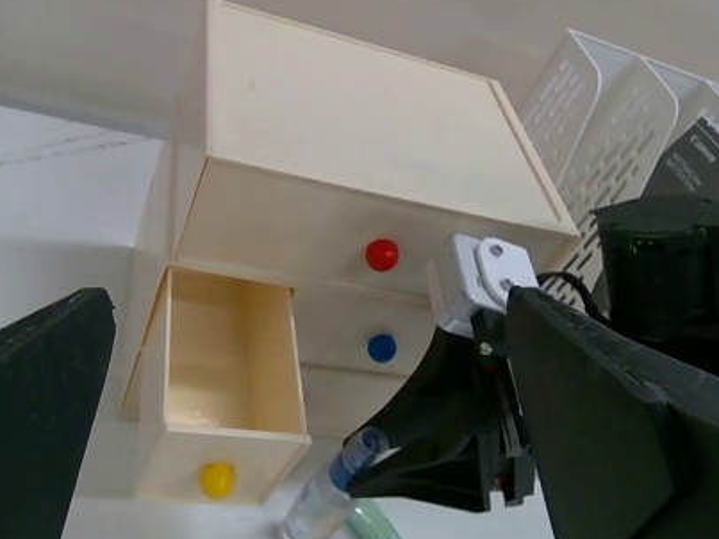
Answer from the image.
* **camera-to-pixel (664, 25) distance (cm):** 74.1
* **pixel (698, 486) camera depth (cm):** 7.4
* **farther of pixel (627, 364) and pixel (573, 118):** pixel (573, 118)
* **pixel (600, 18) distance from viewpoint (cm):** 72.0
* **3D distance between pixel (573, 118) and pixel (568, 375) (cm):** 49.9
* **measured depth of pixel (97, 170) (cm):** 63.6
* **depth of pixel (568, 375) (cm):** 11.2
